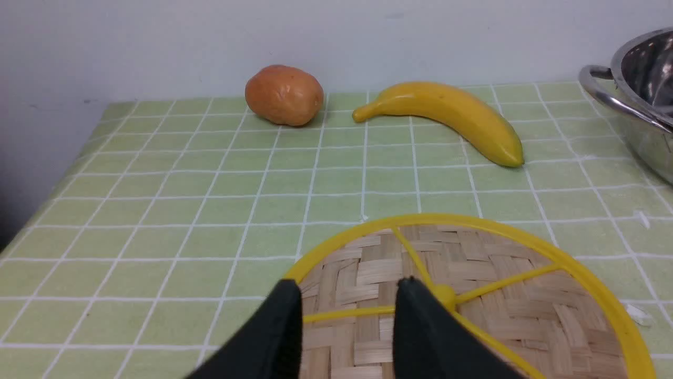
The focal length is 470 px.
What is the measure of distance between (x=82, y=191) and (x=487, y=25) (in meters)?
0.456

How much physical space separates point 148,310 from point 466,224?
0.757 ft

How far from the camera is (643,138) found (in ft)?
1.208

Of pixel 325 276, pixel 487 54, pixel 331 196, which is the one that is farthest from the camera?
pixel 487 54

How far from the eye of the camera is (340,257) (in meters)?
0.324

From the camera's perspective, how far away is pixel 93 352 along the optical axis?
0.304 metres

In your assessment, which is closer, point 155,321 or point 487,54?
point 155,321

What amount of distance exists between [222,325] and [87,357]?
0.085 metres

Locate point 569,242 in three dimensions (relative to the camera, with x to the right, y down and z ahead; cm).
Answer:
(16.7, 3.4, 34.5)

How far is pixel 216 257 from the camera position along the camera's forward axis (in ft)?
1.206

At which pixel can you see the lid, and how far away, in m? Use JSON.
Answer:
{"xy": [473, 295], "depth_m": 0.271}

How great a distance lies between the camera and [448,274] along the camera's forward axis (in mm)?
289

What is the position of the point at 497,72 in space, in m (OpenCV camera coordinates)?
(0.188, -0.145, 0.564)

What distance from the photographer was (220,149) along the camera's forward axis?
1.650 ft

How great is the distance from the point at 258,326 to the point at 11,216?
2.830 feet

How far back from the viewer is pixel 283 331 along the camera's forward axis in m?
0.088

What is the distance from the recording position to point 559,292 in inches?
10.99
